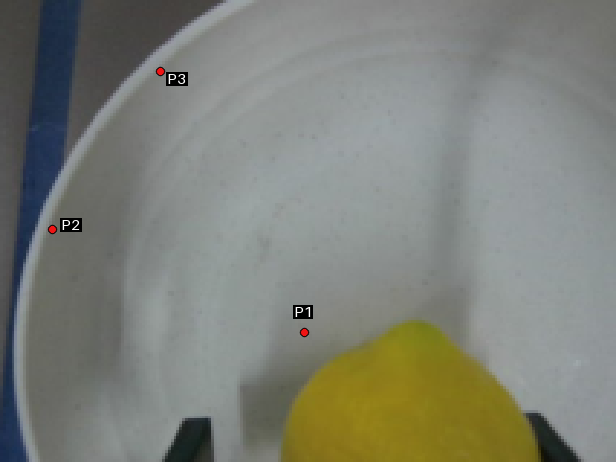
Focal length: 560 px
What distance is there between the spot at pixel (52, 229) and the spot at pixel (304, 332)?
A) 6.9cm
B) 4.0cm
A) 6.9cm
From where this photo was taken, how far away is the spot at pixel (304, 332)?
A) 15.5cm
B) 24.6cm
A) 15.5cm
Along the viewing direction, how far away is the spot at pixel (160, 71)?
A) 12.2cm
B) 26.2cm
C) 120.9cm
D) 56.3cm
A) 12.2cm
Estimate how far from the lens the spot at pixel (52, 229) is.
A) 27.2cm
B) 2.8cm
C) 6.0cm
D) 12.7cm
D) 12.7cm
